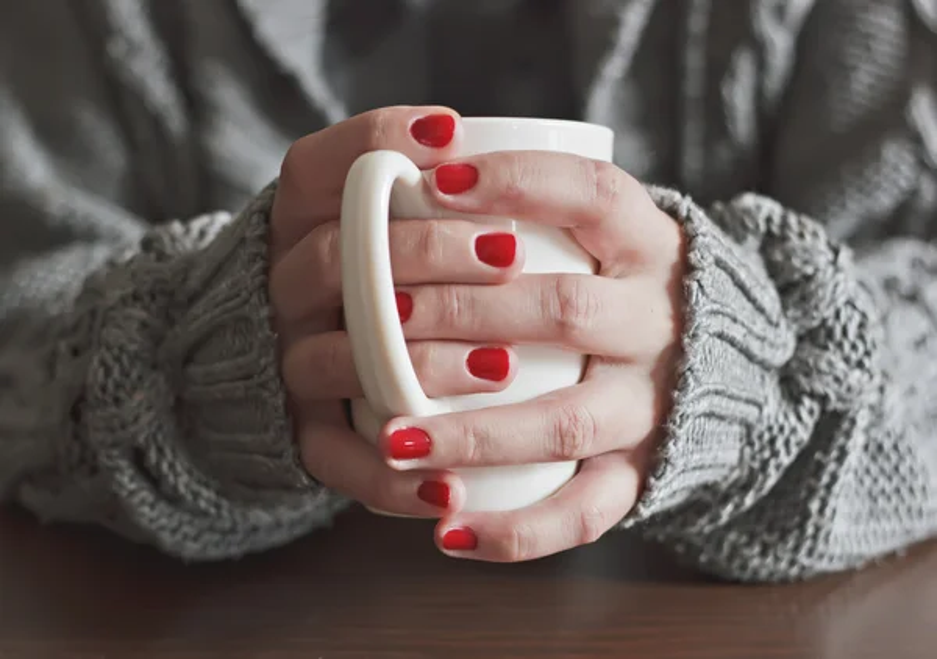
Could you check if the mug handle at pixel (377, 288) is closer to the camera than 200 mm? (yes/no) no
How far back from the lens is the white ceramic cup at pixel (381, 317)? approx. 36.1 cm
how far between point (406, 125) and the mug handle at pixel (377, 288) approx. 5.0 cm
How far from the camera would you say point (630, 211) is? approx. 40.3 cm
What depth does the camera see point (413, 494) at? approx. 38.9 cm
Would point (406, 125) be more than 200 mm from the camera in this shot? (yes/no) yes
